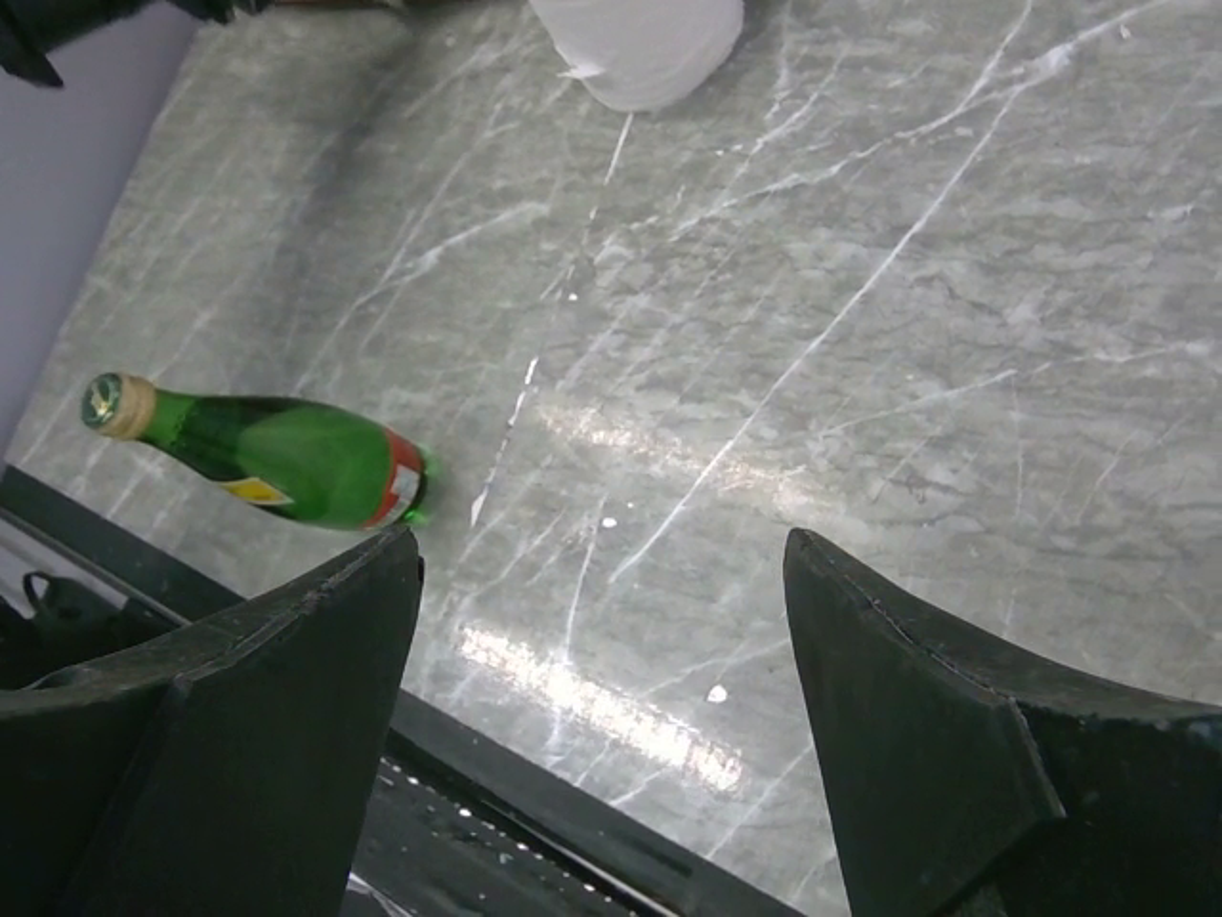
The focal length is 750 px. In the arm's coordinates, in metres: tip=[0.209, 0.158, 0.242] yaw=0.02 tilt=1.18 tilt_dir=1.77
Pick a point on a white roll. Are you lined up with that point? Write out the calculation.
White roll: at (638, 52)
Where the gripper would land if it went straight down: (822, 613)
Error right in the image ≈ -0.072 m
Error up in the image ≈ 0.312 m
Image right, in the arm's axes = (cos(yaw), sin(yaw)) = (cos(0.02), sin(0.02)) = (1.000, 0.020)
Image up, in the arm's axes = (-sin(yaw), cos(yaw)) = (-0.020, 1.000)
Move = error right * image right + error up * image up = -0.072 * (1.000, 0.020) + 0.312 * (-0.020, 1.000) = (-0.078, 0.311) m
New position = tip + move = (0.209, 0.158) + (-0.078, 0.311) = (0.131, 0.469) m
Length of the move = sqrt((-0.078)^2 + 0.311^2) = 0.321 m
Lined up (within 0.02 m)? 0.321 >= 0.02, so no
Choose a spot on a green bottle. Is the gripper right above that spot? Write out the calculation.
Green bottle: at (312, 463)
Where the gripper would land if it went straight down: (822, 613)
Error right in the image ≈ -0.237 m
Error up in the image ≈ 0.076 m
Image right, in the arm's axes = (cos(yaw), sin(yaw)) = (cos(0.02), sin(0.02)) = (1.000, 0.020)
Image up, in the arm's axes = (-sin(yaw), cos(yaw)) = (-0.020, 1.000)
Move = error right * image right + error up * image up = -0.237 * (1.000, 0.020) + 0.076 * (-0.020, 1.000) = (-0.239, 0.071) m
New position = tip + move = (0.209, 0.158) + (-0.239, 0.071) = (-0.030, 0.229) m
Length of the move = sqrt((-0.239)^2 + 0.071^2) = 0.249 m
Lined up (within 0.02 m)? 0.249 >= 0.02, so no
